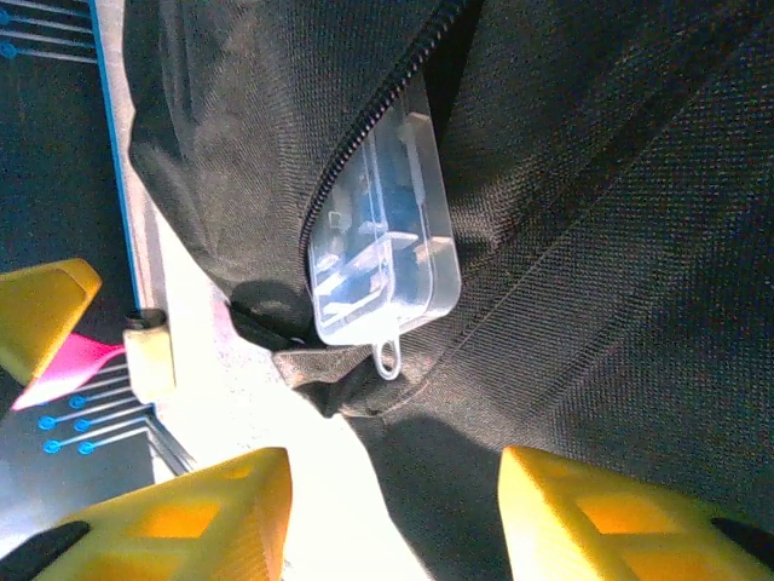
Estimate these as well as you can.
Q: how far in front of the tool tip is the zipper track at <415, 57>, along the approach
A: approx. 39mm
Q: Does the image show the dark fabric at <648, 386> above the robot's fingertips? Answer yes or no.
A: yes
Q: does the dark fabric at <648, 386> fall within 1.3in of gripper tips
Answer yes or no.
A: no
